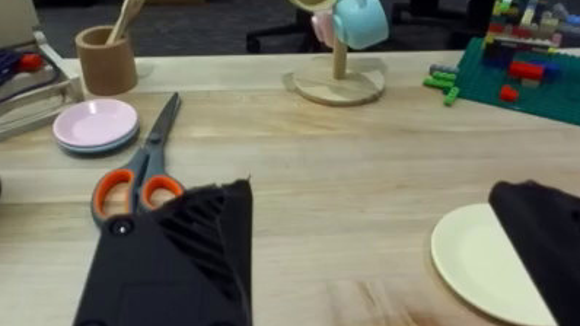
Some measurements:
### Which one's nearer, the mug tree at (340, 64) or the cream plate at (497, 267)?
The cream plate

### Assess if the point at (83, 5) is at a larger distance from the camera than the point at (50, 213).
Yes

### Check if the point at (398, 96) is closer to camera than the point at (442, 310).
No

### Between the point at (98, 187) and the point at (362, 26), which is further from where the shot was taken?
The point at (362, 26)

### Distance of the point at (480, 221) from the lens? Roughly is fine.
43 cm

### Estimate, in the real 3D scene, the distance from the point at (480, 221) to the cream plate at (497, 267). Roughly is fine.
5 cm

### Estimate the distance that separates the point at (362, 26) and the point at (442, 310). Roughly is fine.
27 cm

